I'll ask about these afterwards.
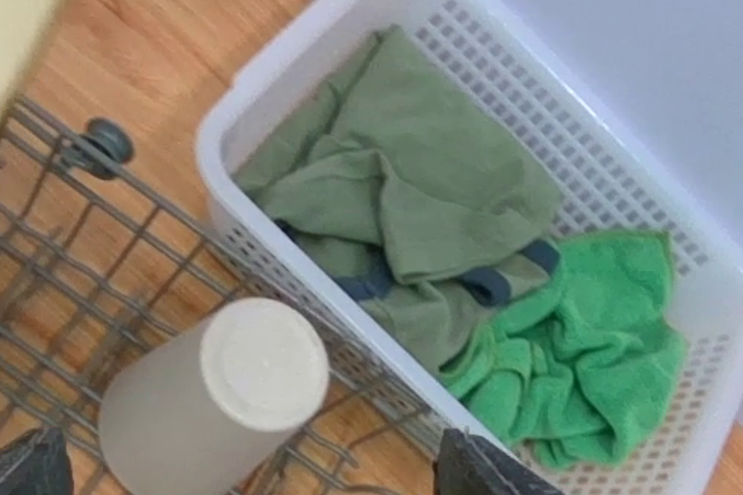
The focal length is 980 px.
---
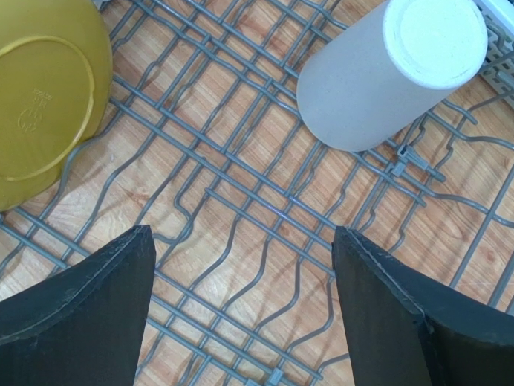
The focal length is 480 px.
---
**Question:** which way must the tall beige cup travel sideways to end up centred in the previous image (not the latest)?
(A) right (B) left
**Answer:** A

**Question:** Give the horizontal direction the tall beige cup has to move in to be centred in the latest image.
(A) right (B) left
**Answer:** B

